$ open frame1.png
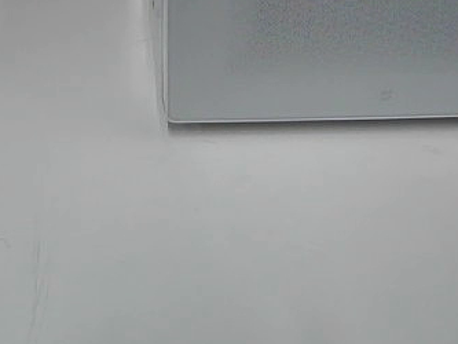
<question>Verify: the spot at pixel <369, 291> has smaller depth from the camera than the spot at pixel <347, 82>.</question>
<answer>Yes</answer>
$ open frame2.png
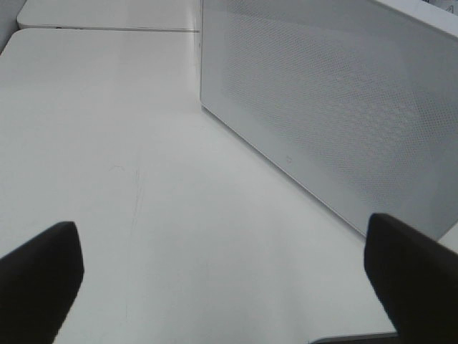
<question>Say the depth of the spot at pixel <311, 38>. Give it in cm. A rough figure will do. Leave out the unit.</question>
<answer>33</answer>
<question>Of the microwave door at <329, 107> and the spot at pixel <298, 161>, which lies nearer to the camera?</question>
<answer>microwave door at <329, 107></answer>
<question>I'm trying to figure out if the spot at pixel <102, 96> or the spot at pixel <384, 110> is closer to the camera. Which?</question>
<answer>spot at pixel <384, 110></answer>
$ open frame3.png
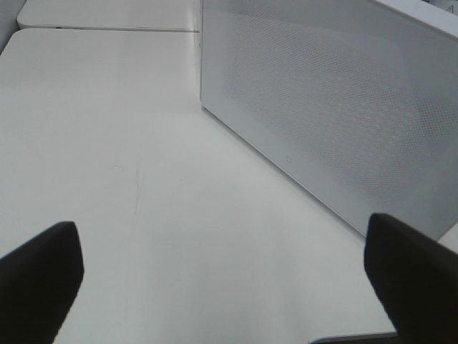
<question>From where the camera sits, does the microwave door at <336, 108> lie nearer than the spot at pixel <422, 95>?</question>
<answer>No</answer>
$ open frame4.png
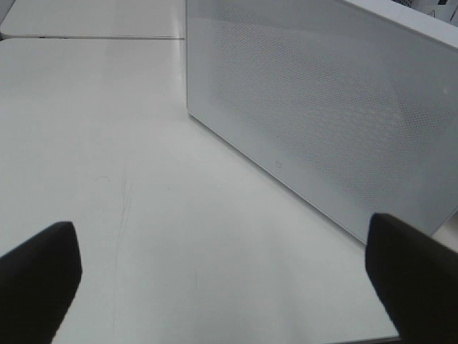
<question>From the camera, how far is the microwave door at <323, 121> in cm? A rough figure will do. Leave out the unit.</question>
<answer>36</answer>
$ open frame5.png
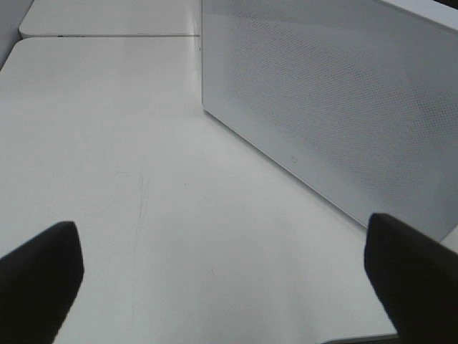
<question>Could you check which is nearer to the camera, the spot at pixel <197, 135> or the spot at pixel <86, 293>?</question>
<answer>spot at pixel <86, 293></answer>
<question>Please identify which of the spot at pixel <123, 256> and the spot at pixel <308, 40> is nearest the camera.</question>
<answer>spot at pixel <308, 40></answer>
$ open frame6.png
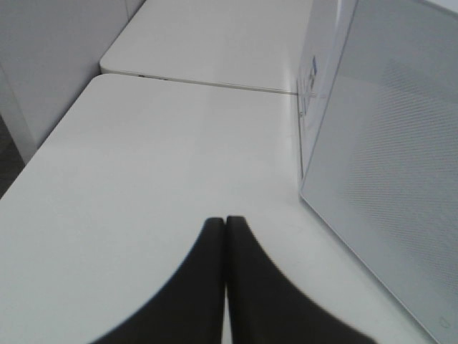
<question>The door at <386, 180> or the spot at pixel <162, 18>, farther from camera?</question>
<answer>spot at pixel <162, 18></answer>
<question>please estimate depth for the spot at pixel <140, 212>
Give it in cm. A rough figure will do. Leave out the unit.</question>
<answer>40</answer>
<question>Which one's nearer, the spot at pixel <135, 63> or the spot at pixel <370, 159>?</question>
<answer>spot at pixel <370, 159></answer>
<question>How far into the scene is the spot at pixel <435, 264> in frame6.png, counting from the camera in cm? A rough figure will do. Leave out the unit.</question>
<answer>28</answer>
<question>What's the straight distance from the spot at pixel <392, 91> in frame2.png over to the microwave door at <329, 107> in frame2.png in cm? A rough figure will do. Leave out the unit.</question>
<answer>7</answer>
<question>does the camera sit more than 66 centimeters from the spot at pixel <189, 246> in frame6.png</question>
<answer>No</answer>
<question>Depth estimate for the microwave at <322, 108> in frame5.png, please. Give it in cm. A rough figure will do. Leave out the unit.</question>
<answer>37</answer>
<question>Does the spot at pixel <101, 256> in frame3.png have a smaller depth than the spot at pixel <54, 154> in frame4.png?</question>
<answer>Yes</answer>
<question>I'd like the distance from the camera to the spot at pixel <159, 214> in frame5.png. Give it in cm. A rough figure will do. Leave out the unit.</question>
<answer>43</answer>
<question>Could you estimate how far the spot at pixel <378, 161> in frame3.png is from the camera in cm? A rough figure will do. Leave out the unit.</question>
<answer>34</answer>
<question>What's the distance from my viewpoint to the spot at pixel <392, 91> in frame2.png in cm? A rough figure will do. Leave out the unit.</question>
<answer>29</answer>
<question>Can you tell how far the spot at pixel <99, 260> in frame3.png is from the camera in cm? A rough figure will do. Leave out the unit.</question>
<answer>38</answer>
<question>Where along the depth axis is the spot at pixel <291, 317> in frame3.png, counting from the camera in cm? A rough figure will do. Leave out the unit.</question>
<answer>35</answer>
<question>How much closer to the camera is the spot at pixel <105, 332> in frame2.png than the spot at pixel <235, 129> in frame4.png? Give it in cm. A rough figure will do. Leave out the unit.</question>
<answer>15</answer>
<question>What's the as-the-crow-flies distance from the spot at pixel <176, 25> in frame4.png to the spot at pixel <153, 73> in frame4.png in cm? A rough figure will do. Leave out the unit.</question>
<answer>17</answer>
